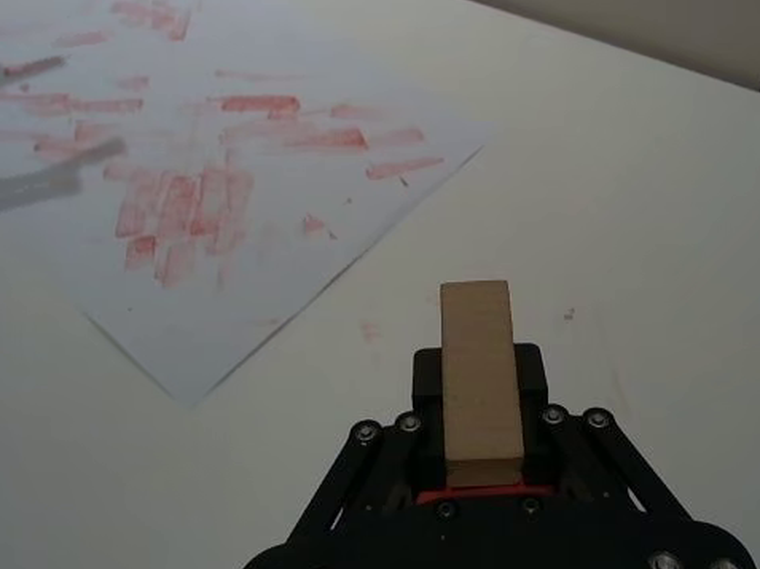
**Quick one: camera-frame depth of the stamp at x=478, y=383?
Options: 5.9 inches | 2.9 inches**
5.9 inches

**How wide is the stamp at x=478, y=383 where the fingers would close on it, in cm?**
1.7 centimetres.

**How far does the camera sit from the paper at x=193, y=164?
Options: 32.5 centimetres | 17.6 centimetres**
32.5 centimetres

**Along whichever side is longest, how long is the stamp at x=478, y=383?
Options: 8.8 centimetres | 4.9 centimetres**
4.9 centimetres

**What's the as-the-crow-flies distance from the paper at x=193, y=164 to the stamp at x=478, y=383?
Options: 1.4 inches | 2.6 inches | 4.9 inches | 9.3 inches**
9.3 inches

